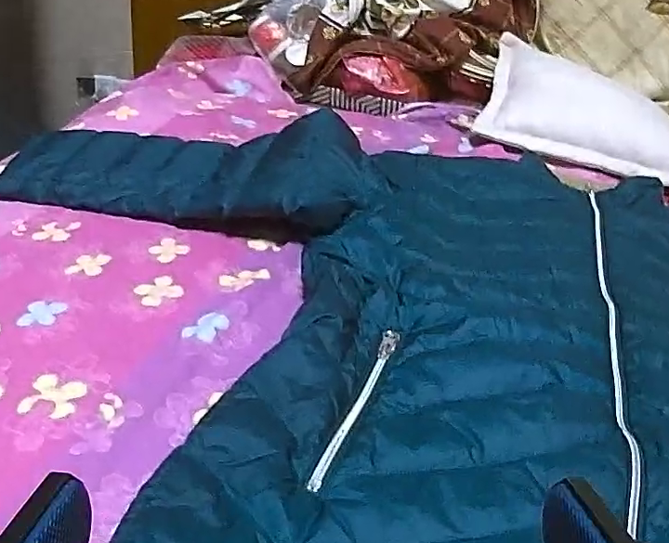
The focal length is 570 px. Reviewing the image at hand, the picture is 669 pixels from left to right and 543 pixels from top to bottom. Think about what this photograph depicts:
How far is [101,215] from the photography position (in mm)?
565

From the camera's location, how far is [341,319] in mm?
383

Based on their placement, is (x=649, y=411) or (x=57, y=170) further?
(x=57, y=170)

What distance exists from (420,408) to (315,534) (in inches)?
4.40

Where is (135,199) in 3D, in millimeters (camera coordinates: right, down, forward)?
(-204, -78, 566)

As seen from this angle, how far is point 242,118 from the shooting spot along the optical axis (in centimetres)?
83.7

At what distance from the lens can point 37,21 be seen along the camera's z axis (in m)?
1.512

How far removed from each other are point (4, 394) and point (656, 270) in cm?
59.8

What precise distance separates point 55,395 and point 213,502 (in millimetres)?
162

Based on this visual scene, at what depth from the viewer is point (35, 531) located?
0.080 m

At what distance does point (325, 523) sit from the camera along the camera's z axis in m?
0.259

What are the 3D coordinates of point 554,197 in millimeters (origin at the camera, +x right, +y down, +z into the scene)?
(255, -90, 632)

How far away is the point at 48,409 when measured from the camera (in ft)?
1.116

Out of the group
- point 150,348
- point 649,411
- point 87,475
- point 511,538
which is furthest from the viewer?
point 150,348

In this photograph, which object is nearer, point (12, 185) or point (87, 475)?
point (87, 475)

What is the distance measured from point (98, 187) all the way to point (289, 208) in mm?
235

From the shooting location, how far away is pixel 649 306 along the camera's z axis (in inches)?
18.46

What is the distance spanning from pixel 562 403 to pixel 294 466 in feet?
0.560

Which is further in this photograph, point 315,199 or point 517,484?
point 315,199

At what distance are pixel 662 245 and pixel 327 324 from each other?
0.426m

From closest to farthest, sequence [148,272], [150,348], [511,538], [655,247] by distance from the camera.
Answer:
[511,538]
[150,348]
[148,272]
[655,247]

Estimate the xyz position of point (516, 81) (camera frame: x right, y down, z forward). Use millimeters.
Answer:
(304, -325, 898)

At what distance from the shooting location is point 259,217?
1.698 feet
